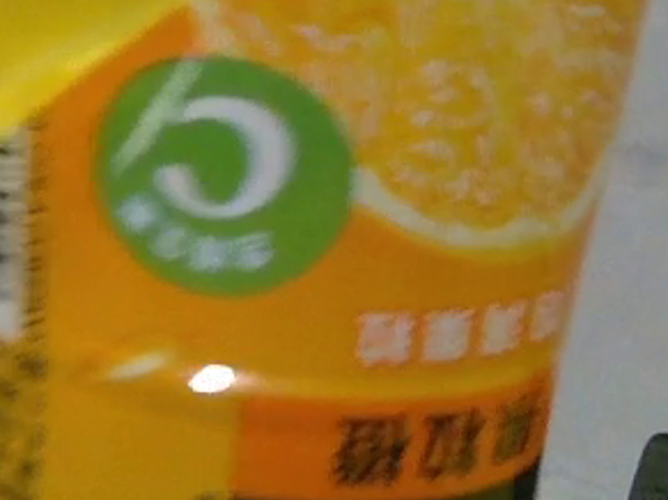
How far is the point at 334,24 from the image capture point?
54 millimetres

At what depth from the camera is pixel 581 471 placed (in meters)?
0.395

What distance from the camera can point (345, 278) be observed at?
0.197 feet

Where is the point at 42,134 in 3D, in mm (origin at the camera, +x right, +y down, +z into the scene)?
(-19, -8, 58)

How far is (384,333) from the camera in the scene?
0.062 meters

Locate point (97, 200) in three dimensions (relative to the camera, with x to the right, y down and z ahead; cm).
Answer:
(-1.5, -0.3, 5.6)

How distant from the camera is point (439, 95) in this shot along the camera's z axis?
2.32 inches

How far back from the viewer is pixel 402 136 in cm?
5.9

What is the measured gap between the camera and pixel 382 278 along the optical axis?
0.200 feet

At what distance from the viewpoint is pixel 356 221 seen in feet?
0.195

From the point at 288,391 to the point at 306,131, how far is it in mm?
17

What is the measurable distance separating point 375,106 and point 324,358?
0.017 m

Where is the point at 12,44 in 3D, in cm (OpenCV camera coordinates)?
(-1.7, -1.1, 4.5)

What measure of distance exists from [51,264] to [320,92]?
0.021m

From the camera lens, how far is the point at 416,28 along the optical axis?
5.6cm
